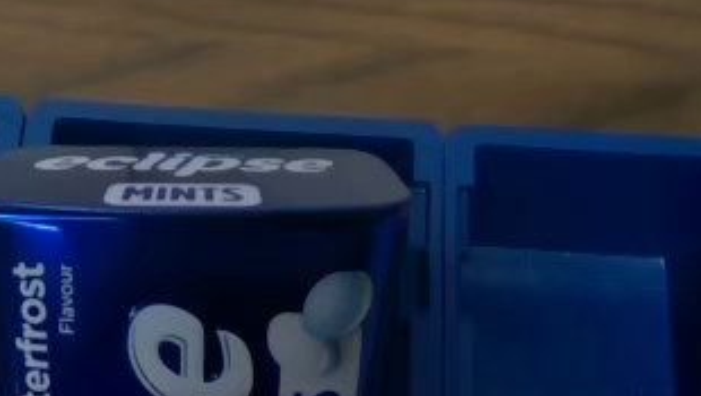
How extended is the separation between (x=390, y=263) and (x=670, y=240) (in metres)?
0.200

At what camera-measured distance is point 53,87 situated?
257 millimetres

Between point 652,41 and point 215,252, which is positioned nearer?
point 215,252

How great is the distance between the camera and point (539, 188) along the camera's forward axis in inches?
8.16

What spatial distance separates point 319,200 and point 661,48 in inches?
10.45

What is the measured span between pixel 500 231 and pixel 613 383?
60 millimetres

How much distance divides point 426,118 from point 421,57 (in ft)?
0.080

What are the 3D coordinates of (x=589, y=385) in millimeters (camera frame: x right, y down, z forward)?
(73, 59, 246)

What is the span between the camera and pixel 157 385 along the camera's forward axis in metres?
0.060

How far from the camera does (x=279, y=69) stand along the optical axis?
0.272 metres

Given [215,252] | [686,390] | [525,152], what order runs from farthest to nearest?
[686,390] → [525,152] → [215,252]

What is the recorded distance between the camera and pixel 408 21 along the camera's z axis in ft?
0.937

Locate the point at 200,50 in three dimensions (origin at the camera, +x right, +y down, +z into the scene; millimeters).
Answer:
(-55, -54, 270)

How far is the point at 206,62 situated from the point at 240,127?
0.331 feet

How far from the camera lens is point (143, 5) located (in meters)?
0.273

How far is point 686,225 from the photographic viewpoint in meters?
0.228

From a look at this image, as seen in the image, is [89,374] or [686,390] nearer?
[89,374]

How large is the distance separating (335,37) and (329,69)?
0.043 feet

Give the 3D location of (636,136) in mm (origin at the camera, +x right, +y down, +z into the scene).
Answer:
(65, -14, 189)

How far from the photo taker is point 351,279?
0.061 meters

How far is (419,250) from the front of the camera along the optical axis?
0.562 feet

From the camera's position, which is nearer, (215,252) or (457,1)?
(215,252)

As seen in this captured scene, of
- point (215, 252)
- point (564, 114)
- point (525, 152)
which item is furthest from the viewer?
point (564, 114)
